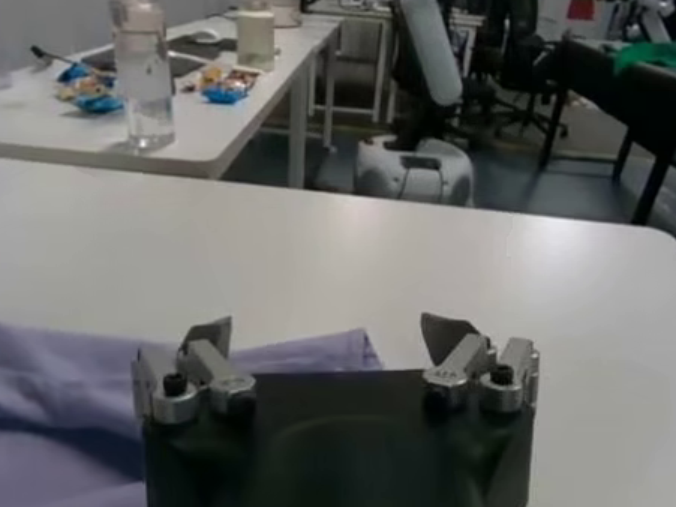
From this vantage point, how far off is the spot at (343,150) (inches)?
126.6 in
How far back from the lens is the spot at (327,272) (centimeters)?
47.5 cm
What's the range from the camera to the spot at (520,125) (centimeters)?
383.1 cm
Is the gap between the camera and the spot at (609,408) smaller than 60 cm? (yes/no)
yes
